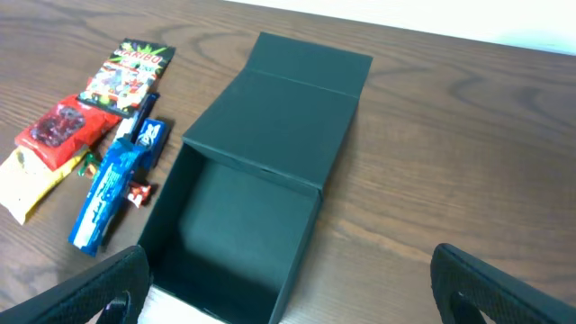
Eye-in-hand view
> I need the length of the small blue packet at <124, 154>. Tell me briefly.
It's about 16.9 cm long.
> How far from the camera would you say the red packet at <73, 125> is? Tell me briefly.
47.3 cm.
